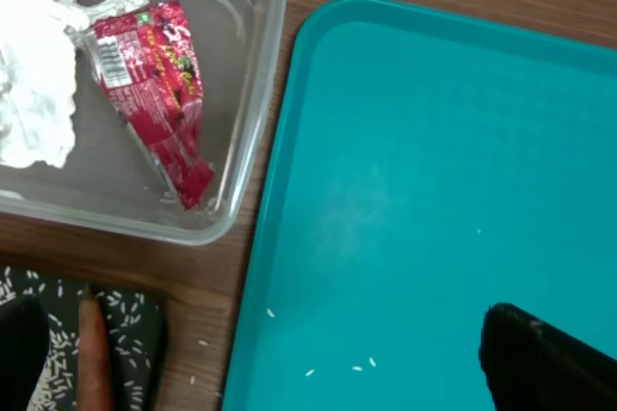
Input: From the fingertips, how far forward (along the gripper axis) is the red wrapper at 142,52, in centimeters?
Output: 22 cm
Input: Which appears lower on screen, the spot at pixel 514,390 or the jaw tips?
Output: the spot at pixel 514,390
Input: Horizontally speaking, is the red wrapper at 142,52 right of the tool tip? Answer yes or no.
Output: no
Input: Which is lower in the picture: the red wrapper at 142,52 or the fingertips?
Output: the fingertips
